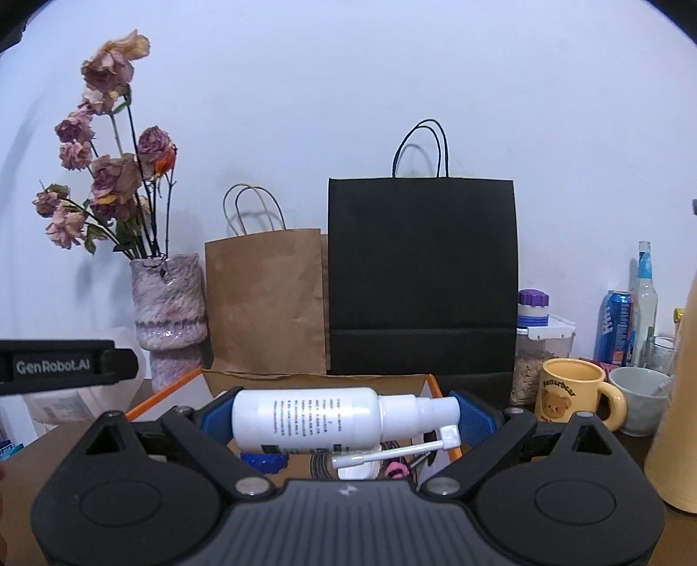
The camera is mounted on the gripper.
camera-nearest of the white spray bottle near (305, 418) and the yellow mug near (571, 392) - The white spray bottle
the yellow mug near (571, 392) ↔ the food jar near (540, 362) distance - 0.089 m
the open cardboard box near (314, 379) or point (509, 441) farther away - The open cardboard box near (314, 379)
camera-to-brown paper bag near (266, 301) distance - 0.478 m
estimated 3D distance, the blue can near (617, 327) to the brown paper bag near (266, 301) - 0.618 m
